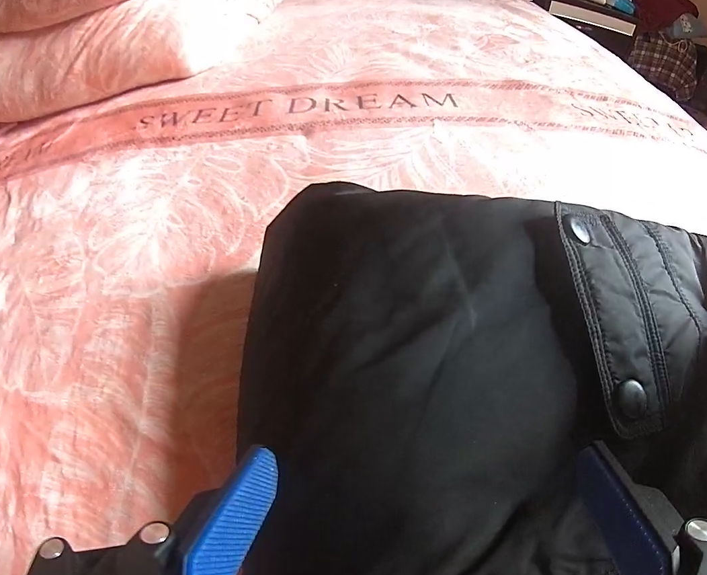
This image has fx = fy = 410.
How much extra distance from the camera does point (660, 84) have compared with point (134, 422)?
About 1.250 metres
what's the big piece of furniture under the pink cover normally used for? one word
Sleeping
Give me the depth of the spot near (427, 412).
About 0.144 metres
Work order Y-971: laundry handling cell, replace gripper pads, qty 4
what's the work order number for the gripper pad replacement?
The work order number is Y-971.
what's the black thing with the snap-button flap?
It looks like a folded black garment, possibly a jacket.
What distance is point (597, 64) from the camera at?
About 0.638 metres
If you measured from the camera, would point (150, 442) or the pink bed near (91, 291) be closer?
Point (150, 442)
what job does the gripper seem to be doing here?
Folding or handling clothing
